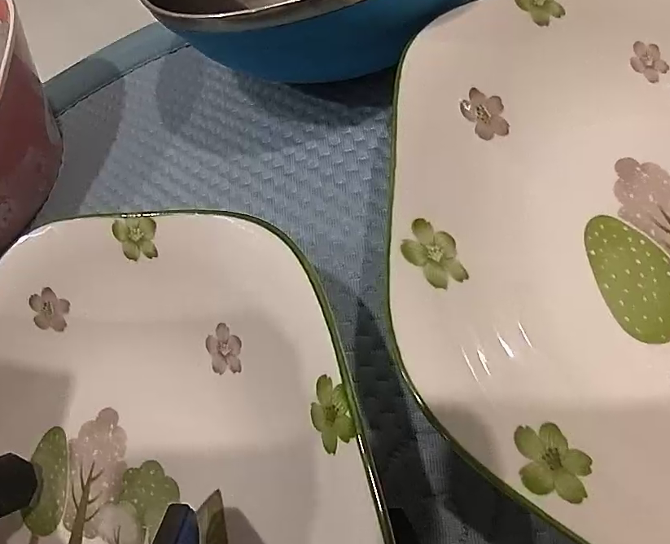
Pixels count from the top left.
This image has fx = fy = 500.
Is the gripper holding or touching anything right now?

It doesn't appear to be holding anything, though its dark tips are over the lower-left plate and I can't tell if they touch it.

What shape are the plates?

They look square with rounded corners.

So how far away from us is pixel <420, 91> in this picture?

12.0 cm.

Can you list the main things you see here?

Two plates, a blue bowl-like item, a pinkish container, a blue mat

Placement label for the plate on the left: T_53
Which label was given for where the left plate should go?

The label given for the left plate's place is T_53.

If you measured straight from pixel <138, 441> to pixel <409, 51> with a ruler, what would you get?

13.0 cm.

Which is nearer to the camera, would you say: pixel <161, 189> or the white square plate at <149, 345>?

The white square plate at <149, 345>.

